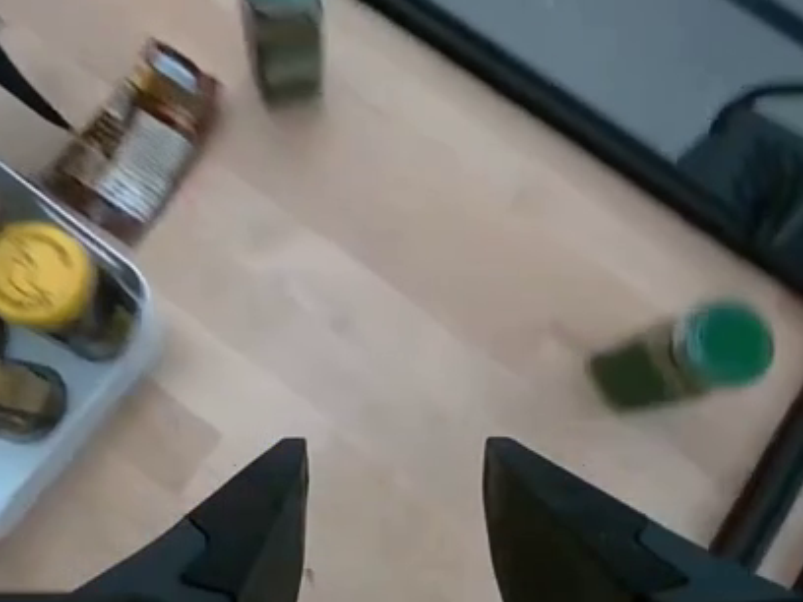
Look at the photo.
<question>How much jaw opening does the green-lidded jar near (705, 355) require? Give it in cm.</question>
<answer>4.1 cm</answer>
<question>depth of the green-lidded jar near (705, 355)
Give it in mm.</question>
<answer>306 mm</answer>
